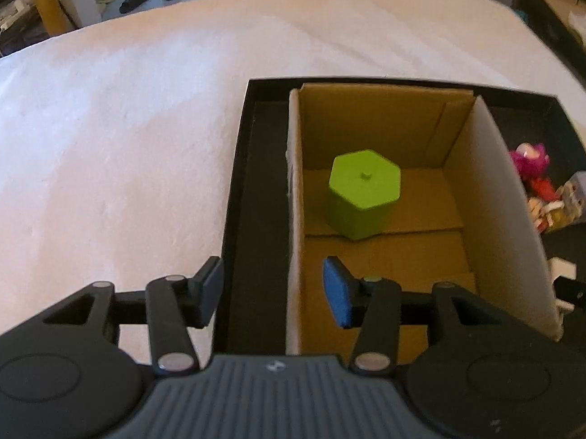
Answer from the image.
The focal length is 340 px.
Does the green hexagonal container seen at column 364, row 183 fit in 7 cm of space side to side? yes
The green hexagonal container seen at column 364, row 183 — real length? ~7.1 cm
Distance of the white bed cover seen at column 76, row 161 relative to the green hexagonal container seen at column 364, row 183? ~34.3 cm
Which one is farther, camera-wise: the shallow black tray seen at column 251, row 309 or the white bed cover seen at column 76, row 161? the white bed cover
From where this photo was taken, how far away is the green hexagonal container seen at column 364, row 183? ~24.0 cm
